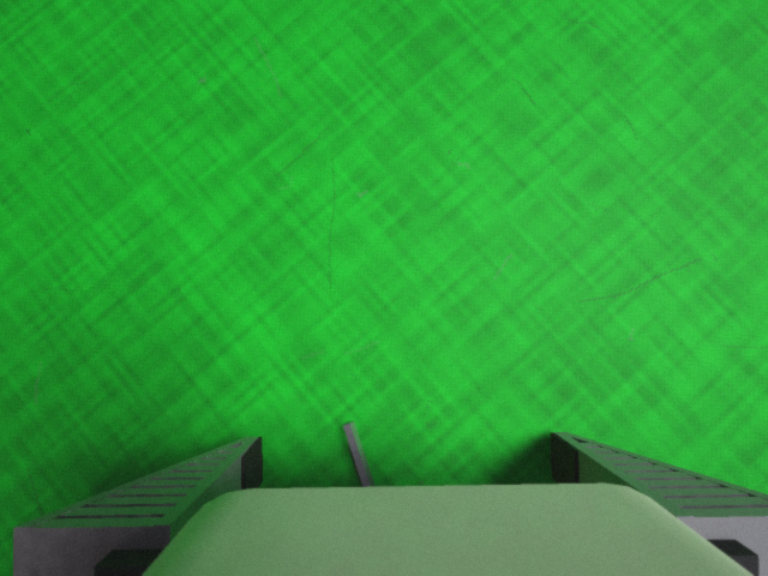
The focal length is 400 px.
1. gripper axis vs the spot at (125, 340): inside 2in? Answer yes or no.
No
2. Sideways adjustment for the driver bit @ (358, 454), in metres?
Left: 0.017m
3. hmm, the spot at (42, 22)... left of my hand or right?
Left
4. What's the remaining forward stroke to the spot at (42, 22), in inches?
0.8in
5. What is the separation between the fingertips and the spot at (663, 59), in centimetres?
17.7cm
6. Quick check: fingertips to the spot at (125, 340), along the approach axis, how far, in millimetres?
9mm
